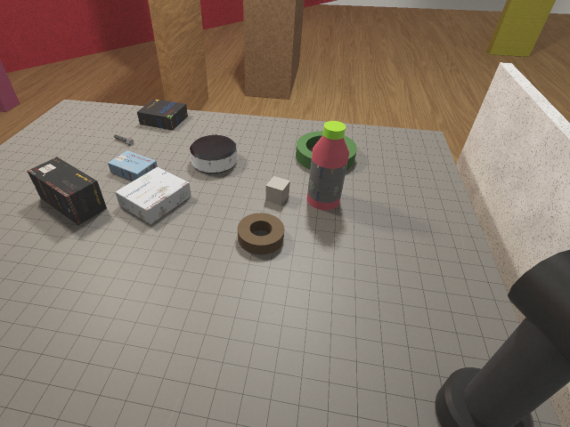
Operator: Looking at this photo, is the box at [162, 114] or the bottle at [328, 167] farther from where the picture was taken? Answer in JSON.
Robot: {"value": "box"}
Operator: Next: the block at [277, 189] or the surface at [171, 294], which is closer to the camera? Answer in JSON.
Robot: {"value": "surface at [171, 294]"}
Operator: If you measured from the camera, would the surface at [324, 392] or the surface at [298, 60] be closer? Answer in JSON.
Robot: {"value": "surface at [324, 392]"}
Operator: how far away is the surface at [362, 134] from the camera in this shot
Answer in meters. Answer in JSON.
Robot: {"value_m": 0.774}
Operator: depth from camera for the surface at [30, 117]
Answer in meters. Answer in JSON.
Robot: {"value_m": 2.051}
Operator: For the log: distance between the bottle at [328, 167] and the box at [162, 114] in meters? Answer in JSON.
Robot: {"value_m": 0.408}
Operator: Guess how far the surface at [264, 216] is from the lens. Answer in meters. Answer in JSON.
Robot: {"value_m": 0.536}
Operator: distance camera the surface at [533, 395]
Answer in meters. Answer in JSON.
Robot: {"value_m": 0.280}
